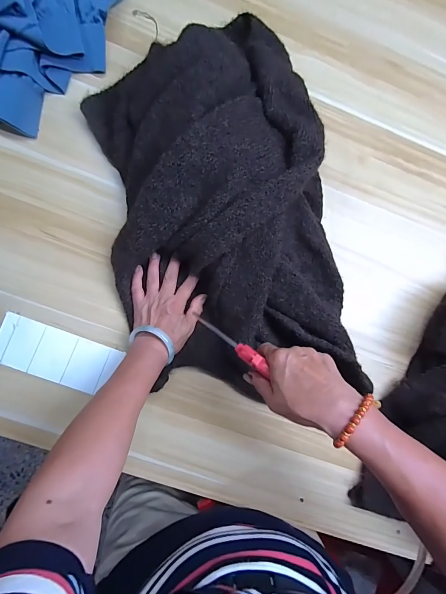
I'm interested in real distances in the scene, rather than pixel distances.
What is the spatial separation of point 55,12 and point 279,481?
79.2 centimetres

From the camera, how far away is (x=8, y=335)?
473mm

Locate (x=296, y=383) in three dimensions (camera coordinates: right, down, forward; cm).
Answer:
(7.5, 8.9, 32.8)

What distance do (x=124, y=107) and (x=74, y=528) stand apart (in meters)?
0.515

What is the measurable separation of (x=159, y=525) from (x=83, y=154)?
0.593 m

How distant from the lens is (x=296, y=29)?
1.815 feet

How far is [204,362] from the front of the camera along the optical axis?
496 mm

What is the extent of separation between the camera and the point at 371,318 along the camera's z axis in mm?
547

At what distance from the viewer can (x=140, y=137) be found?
45.4 cm

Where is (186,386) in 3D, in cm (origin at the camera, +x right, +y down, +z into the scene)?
(-5.9, 14.4, 51.0)

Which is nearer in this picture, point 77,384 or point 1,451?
point 77,384

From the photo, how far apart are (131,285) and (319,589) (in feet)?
1.375

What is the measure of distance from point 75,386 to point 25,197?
0.976 ft

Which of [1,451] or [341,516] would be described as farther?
[1,451]

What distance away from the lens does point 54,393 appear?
1.580 ft

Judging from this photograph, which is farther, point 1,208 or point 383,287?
point 383,287

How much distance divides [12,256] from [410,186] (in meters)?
0.673

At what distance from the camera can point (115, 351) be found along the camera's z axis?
493 mm

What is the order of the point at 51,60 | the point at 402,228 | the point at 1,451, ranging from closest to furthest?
the point at 51,60, the point at 402,228, the point at 1,451

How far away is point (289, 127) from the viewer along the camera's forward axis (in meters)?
0.464

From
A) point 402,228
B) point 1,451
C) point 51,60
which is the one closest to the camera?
point 51,60

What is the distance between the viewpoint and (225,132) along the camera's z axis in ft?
1.391

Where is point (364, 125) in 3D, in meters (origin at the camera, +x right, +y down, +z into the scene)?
(0.250, -0.303, 0.561)
